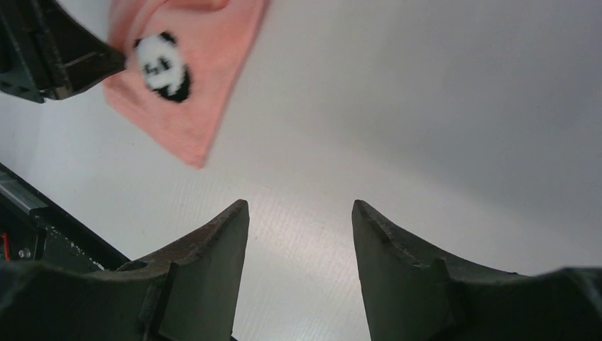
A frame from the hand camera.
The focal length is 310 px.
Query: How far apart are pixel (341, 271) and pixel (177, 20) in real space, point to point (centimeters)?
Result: 25.8
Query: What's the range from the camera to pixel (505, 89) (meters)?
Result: 0.178
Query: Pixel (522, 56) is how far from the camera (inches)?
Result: 6.8
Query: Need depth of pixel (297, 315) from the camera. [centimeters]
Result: 25.4
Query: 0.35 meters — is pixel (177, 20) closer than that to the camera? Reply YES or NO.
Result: YES
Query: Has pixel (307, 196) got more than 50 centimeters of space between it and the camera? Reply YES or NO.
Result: NO
